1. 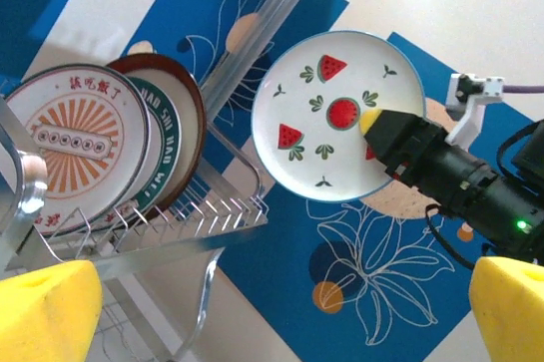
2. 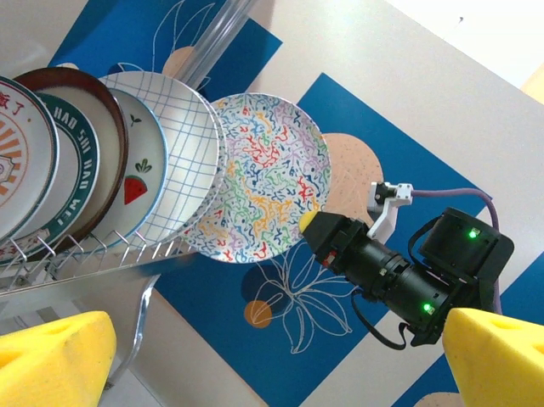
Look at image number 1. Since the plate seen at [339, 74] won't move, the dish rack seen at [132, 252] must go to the right in the image to meet it.
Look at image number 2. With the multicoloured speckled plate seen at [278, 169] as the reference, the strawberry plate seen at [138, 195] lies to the left in the picture.
